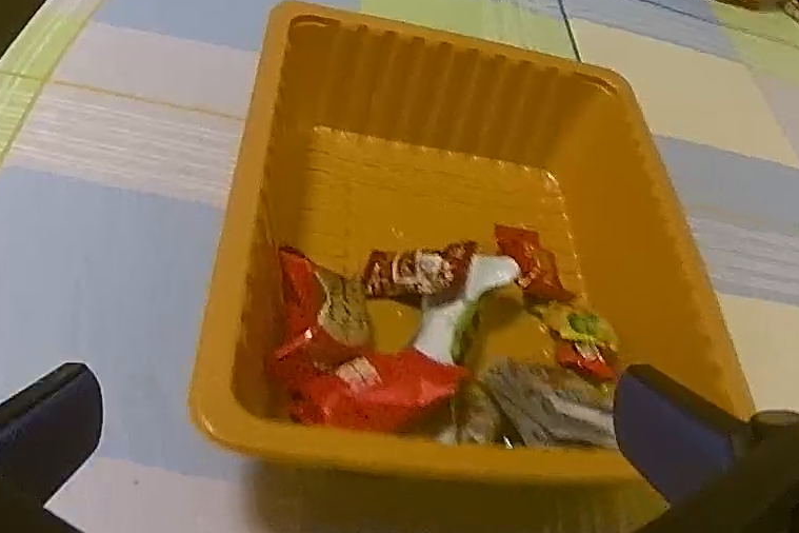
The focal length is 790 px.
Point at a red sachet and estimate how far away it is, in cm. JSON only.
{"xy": [371, 390], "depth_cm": 28.8}
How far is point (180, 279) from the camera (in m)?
0.354
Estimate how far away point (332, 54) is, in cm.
43.5
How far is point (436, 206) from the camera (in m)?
0.427
